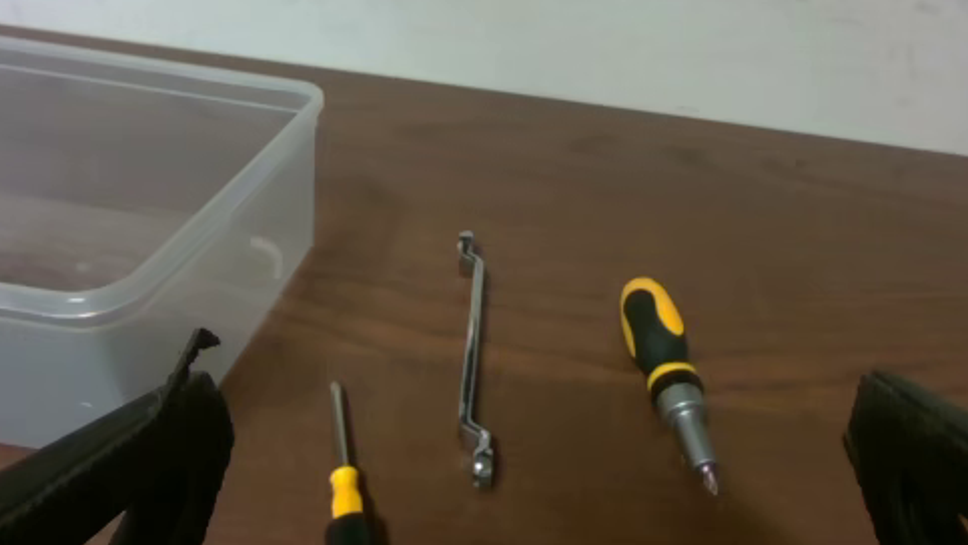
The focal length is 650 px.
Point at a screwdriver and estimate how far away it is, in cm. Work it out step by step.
Position in the image: (648, 311)
Edge pixels: (638, 280), (697, 471)
Apparent span = √((697 - 638)² + (471 - 280)²) = 200 px
Real span ≈ 10.1 cm
Depth = focal length × real span / apparent span = 650 × 10.1 / 200 = 32.8 cm
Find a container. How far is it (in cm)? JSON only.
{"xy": [105, 171], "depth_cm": 37.2}
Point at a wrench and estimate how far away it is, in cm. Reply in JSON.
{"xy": [469, 261], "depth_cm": 39.3}
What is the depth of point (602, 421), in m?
0.31
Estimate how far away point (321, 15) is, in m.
0.58
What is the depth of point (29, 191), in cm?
40.3
